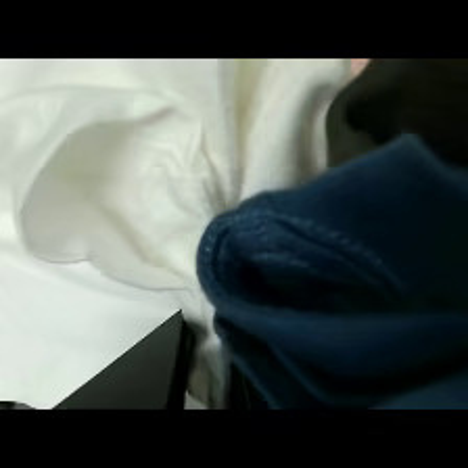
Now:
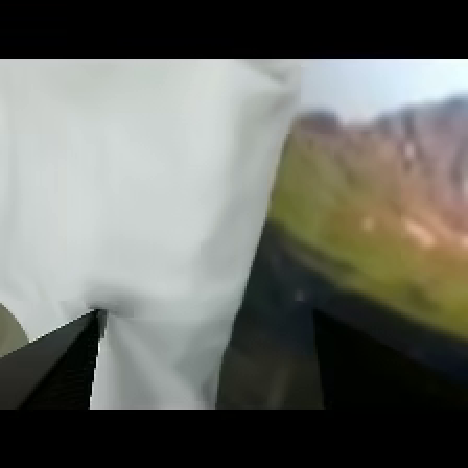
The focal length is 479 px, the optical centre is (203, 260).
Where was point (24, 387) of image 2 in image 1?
on the gripper
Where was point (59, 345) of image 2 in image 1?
on the gripper
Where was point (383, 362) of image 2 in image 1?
on the gripper
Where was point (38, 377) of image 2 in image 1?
on the gripper
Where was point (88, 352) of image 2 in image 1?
on the gripper
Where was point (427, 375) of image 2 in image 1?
on the gripper
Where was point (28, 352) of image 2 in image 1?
on the gripper
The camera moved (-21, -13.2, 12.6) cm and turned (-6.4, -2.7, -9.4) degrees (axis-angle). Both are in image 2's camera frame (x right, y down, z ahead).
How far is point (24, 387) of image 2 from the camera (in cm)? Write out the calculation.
Match in image 1: it moves with the camera, so can't triangulate
Depth by eye ≈ 12.9 cm
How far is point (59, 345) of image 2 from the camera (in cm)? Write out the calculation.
Match in image 1: it moves with the camera, so can't triangulate
Depth by eye ≈ 15.7 cm
